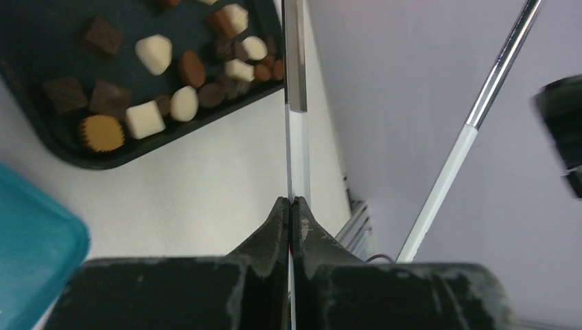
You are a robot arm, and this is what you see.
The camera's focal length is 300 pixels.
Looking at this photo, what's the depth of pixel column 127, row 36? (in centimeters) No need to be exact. 27 cm
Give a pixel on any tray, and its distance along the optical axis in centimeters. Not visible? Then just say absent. column 68, row 155, 20 cm
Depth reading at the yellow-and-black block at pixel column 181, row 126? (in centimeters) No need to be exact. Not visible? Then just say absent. absent
